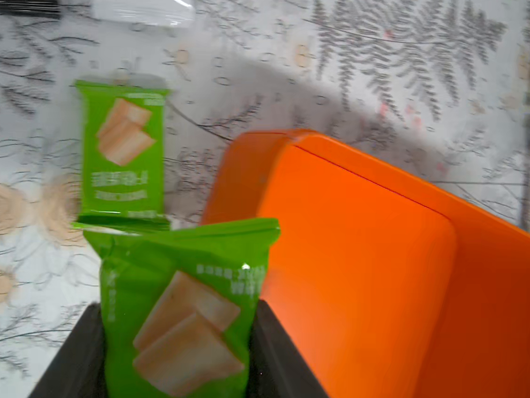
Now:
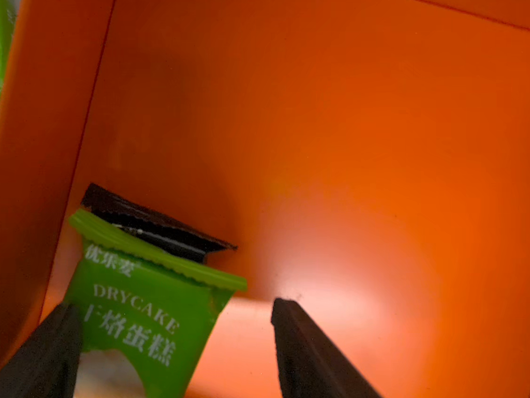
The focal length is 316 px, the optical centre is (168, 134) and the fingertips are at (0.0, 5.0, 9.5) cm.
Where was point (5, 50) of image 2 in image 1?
[162, 192]
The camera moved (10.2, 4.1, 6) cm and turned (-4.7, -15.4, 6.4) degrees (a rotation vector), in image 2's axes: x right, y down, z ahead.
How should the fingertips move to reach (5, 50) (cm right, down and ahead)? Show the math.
Match in image 1: (162, 192)
Lens distortion: small
With the camera's turn undone = (162, 192) rotated by (4.7, 15.4, -6.4) degrees = (253, 162)
Shift in x = 253 - 5 = 248 px
Pixels from centre = 253 - 168 = 85 px
Depth = (focal length * move right - pixels from centre * move ahead) / shift = (316 * 10.2 - 85 * 6) / 248 = (3223.2 - 510) / 248 = 2713.2 / 248 = 10.9 cm
Right of the camera: about -5.6 cm
Down from the camera: about -2.7 cm
From the fingertips = (right, down, depth) - fingertips = (-5.6, -2.7, 10.9) - (0.0, 5.0, 9.5) = (-5.6, -7.7, 1.4) cm
Would closing now pinch that exact spot? no
